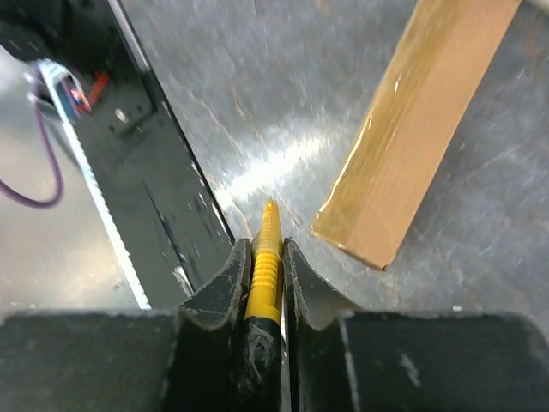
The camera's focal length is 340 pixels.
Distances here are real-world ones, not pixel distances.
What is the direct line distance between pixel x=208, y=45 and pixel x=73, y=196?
roughly 22.9 centimetres
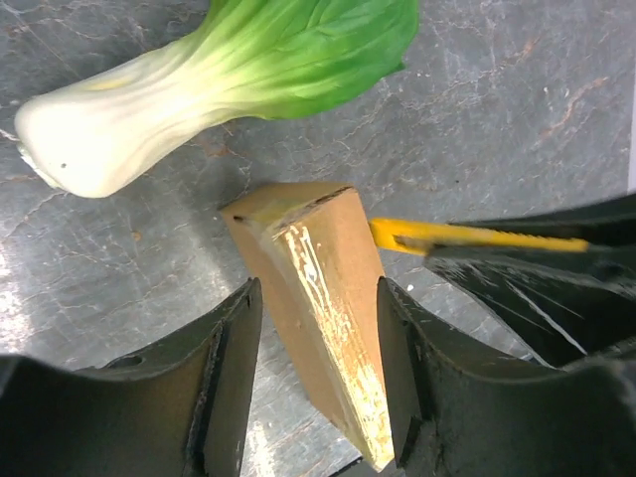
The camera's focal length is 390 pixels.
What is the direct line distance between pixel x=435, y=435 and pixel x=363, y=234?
roughly 15.2 centimetres
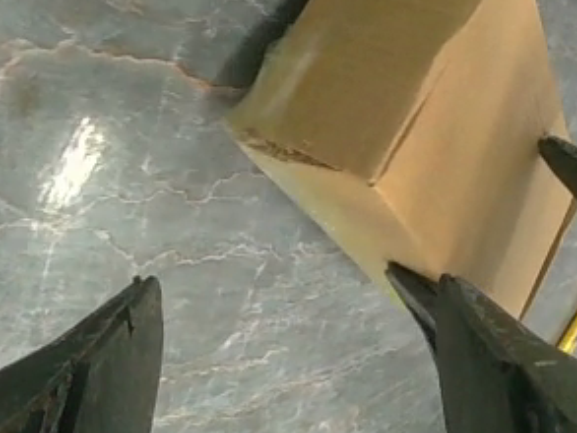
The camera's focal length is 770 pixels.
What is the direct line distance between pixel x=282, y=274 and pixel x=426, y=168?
roughly 11.3 centimetres
